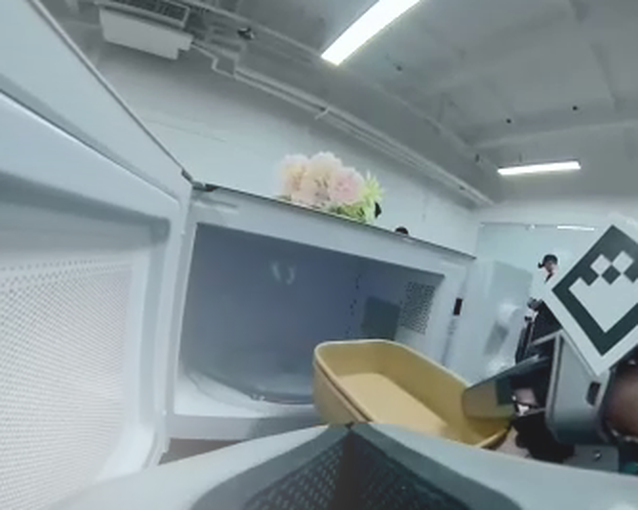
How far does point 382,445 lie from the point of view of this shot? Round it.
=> Roughly 0.08 metres.
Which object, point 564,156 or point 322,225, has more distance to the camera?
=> Point 564,156, I'd say.
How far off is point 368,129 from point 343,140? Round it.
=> About 0.44 metres apart.
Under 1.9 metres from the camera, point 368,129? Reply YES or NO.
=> NO
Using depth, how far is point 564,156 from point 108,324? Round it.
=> Straight line: 5.72 metres.
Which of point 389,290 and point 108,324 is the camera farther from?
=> Looks like point 389,290.
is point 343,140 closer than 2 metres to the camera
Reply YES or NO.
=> NO
